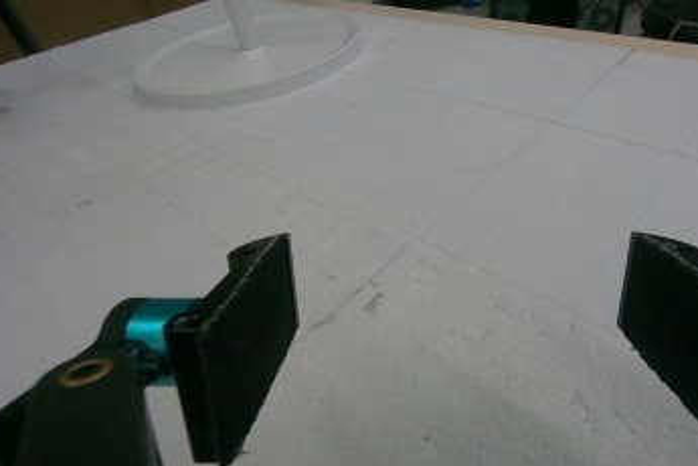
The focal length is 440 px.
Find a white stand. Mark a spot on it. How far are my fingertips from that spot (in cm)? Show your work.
Where the fingertips would meet: pixel (446, 268), depth: about 11.2 cm
White stand: pixel (229, 65), depth: about 37.8 cm
Forward = object depth - fingertip depth = 37.8 - 11.2 = 26.6 cm
Right of the fingertips: about -16.6 cm
Down from the fingertips: about -15.9 cm
Straight-line distance = sqrt(forward^2 + right^2 + down^2) = sqrt(26.6^2 + (-16.6)^2 + (-15.9)^2) = 35.2 cm
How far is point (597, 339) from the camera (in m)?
0.149
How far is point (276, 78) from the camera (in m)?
0.342
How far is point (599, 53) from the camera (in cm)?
33.0
